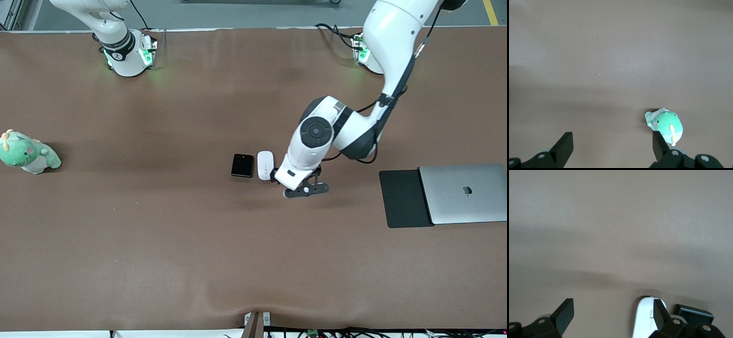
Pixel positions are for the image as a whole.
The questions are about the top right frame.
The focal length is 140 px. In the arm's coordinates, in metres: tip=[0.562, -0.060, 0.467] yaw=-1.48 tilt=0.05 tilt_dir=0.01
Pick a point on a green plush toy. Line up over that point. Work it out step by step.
Green plush toy: pixel (664, 125)
Spot straight below the gripper: (618, 90)
Offset right in the image: about 0.163 m
Offset up in the image: about -0.104 m
Image right, in the arm's axes = (cos(yaw), sin(yaw)) = (cos(-1.48), sin(-1.48)) = (0.091, -0.996)
Image up, in the arm's axes = (-sin(yaw), cos(yaw)) = (0.996, 0.091)
Move = offset right * image right + offset up * image up = 0.163 * (0.091, -0.996) + (-0.104) * (0.996, 0.091) = (-0.089, -0.172) m
Goal = tip + move = (0.562, -0.060) + (-0.089, -0.172) = (0.473, -0.232) m
Length of the move = sqrt((-0.089)^2 + (-0.172)^2) = 0.194 m
Lined up before moving (within 0.02 m)? 0.194 >= 0.02, so no
